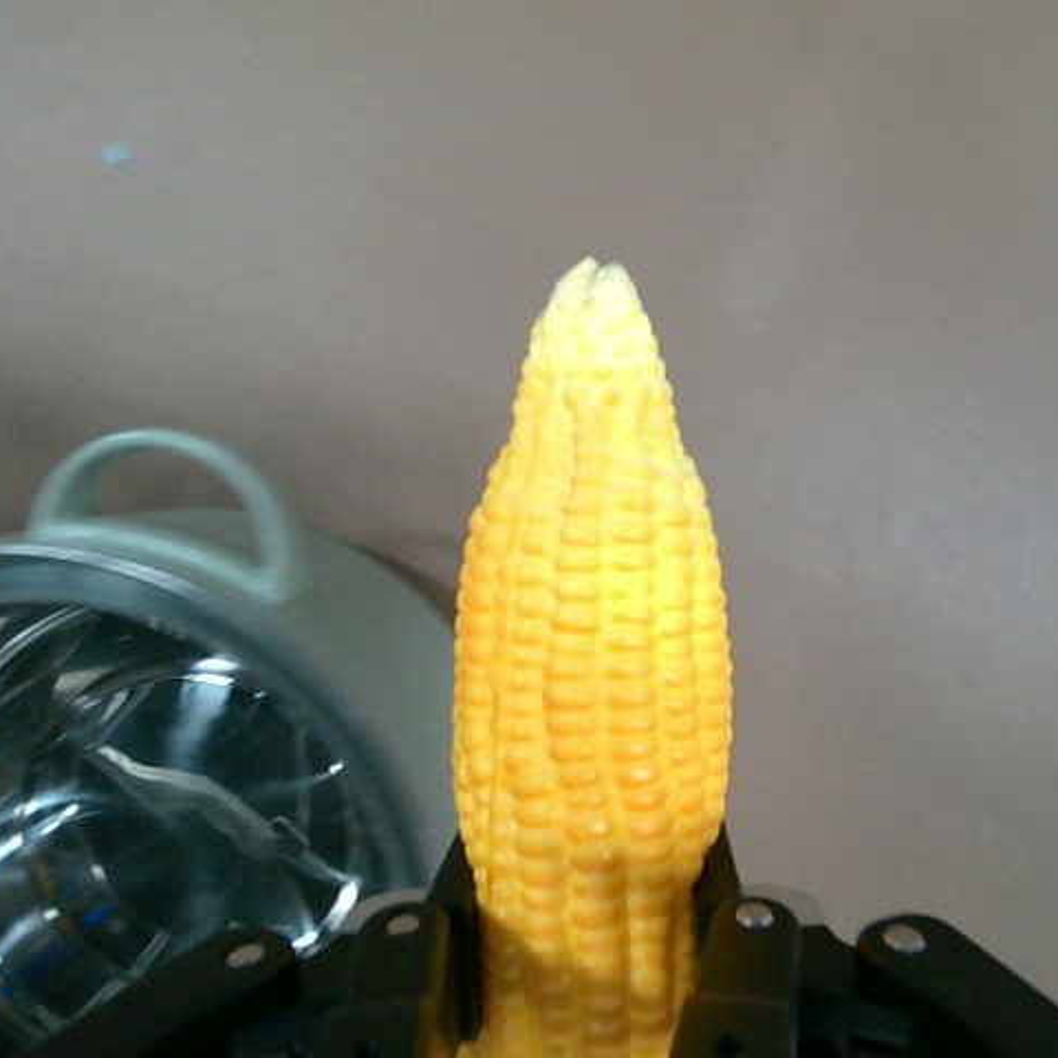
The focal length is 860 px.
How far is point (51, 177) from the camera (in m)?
0.35
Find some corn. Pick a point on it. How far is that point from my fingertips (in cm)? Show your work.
Where the fingertips would meet: at (597, 843), depth ~ 16.4 cm
Corn: at (591, 715), depth ~ 12.8 cm
Forward = object depth - fingertip depth = 12.8 - 16.4 = -3.6 cm
Right of the fingertips ~ 0.2 cm
Down from the fingertips ~ -3.2 cm
Distance = sqrt(forward**2 + right**2 + down**2) = sqrt((-3.6)**2 + 0.2**2 + (-3.2)**2) = 4.8 cm
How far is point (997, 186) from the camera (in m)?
0.35
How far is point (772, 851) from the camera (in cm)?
37.4
